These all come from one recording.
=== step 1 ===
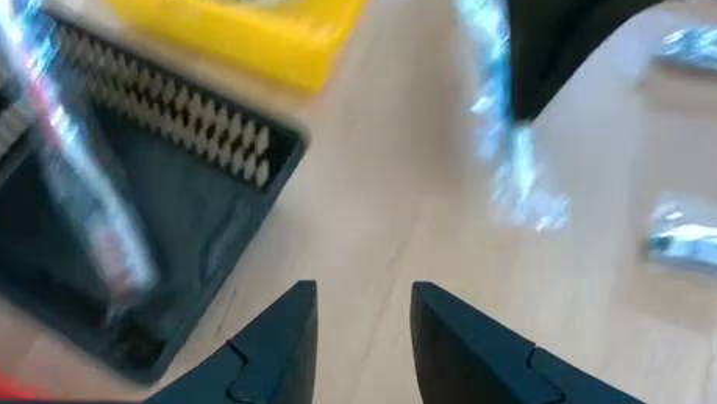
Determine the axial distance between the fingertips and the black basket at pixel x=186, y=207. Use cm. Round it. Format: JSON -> {"value_cm": 13}
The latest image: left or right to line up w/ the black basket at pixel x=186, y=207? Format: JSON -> {"value": "left"}
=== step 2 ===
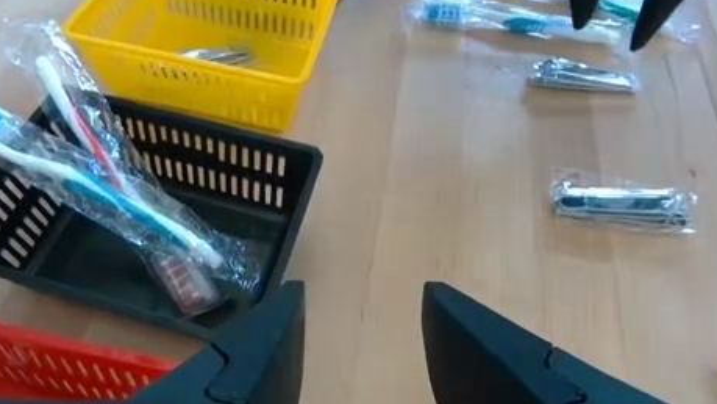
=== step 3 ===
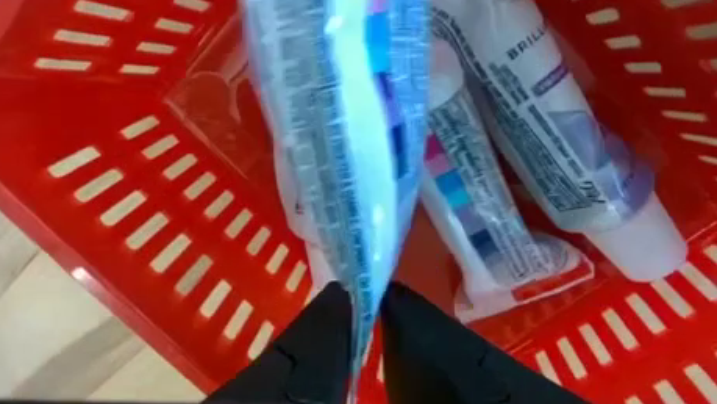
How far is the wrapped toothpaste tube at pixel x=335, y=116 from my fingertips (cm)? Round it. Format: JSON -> {"value_cm": 5}
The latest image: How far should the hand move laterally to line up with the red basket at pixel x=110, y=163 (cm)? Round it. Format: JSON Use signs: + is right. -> {"right_cm": -6}
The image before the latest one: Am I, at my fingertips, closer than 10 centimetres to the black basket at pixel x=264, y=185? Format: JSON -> {"value": false}
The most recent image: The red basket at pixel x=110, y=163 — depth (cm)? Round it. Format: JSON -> {"value_cm": 11}
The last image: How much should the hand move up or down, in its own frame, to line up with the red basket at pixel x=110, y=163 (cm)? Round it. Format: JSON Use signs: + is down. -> {"down_cm": -3}
